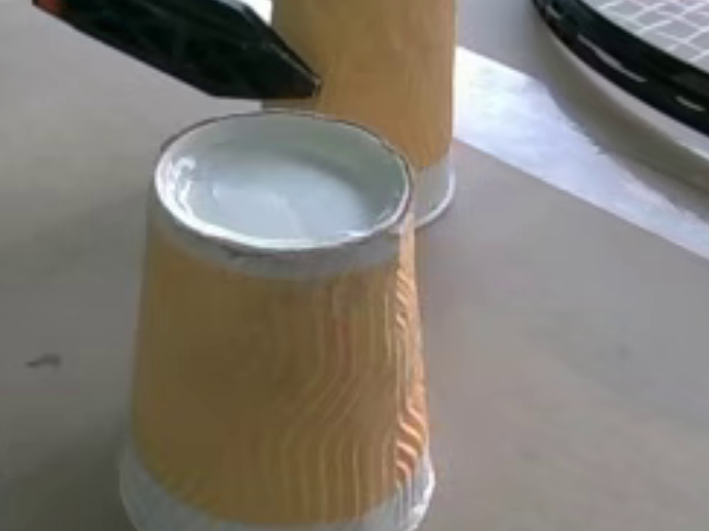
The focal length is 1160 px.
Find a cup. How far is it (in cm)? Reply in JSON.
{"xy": [275, 468], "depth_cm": 24.0}
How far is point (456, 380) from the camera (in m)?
0.31
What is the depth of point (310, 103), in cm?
34.9
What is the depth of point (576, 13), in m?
0.44
